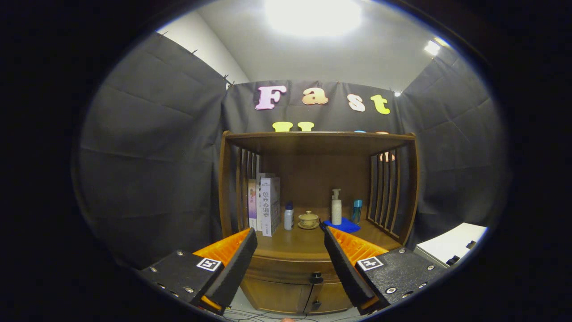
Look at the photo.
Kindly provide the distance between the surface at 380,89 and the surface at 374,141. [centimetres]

It comes to 146.7 cm.

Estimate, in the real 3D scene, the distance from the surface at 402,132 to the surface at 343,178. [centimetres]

It comes to 103.3 cm.

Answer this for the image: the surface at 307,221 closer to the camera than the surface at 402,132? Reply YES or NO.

YES

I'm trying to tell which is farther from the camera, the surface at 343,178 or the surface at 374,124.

The farther one is the surface at 374,124.

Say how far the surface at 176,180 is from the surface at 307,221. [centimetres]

Close to 80.3 cm.

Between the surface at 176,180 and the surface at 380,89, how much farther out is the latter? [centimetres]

The surface at 380,89 is farther by 48.9 cm.

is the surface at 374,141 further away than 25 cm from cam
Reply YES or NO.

YES

